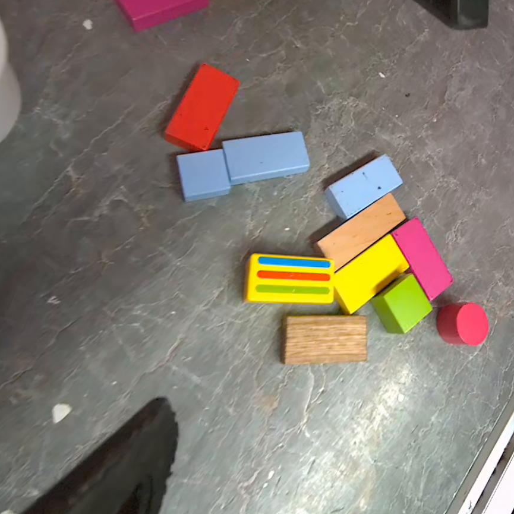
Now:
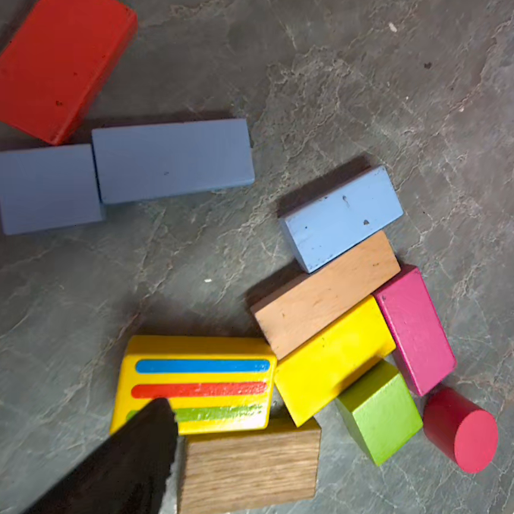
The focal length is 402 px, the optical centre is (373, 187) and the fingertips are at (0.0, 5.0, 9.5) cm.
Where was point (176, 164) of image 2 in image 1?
[266, 157]
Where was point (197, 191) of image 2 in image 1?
[277, 174]
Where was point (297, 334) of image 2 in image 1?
[344, 255]
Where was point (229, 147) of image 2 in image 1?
[293, 146]
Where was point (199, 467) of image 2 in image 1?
[294, 333]
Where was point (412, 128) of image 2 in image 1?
[402, 134]
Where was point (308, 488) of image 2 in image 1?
[361, 353]
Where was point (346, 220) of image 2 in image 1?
[366, 186]
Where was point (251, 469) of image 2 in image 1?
[324, 337]
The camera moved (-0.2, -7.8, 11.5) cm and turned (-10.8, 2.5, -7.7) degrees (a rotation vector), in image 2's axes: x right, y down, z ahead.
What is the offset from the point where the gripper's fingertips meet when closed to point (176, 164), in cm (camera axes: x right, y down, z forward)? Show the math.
Match in image 1: (266, 157)
Lens distortion: small
Without the rotation = (266, 157) rotated by (10.8, -2.5, 7.7) degrees = (253, 62)
Disparity in y = 62 - 164 = -102 px
Pixels from centre = 62 - 187 = -125 px
Depth = (focal length * move down - pixels from centre * move ahead) / disparity = (402 * (-7.8) - (-125) * 11.5) / (-102) = (-3135.6 - (-1437.5)) / (-102) = -1698.1 / (-102) = 16.6 cm
Right of the camera = (x - centre x) * depth / focal length = (176 - 373) * 16.6 / 402 = -8.1 cm
Down from the camera = (y - centre y) * depth / focal length = (164 - 187) * 16.6 / 402 = -0.9 cm
From the fingertips = (right, down, depth) - fingertips = (-8.1, -0.9, 16.6) - (0.0, 5.0, 9.5) = (-8.1, -5.9, 7.1) cm
Between the fingers? no
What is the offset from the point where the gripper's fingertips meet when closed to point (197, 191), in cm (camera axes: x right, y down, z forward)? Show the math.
Match in image 1: (277, 174)
Lens distortion: small
Without the rotation = (277, 174) rotated by (10.8, -2.5, 7.7) degrees = (263, 82)
Disparity in y = 82 - 191 = -109 px
Pixels from centre = 82 - 187 = -105 px
Depth = (focal length * move down - pixels from centre * move ahead) / disparity = (402 * (-7.8) - (-105) * 11.5) / (-109) = (-3135.6 - (-1207.5)) / (-109) = -1928.1 / (-109) = 17.7 cm
Right of the camera = (x - centre x) * depth / focal length = (197 - 373) * 17.7 / 402 = -7.7 cm
Down from the camera = (y - centre y) * depth / focal length = (191 - 187) * 17.7 / 402 = 0.2 cm
From the fingertips = (right, down, depth) - fingertips = (-7.7, 0.2, 17.7) - (0.0, 5.0, 9.5) = (-7.7, -4.8, 8.2) cm
Between the fingers? no
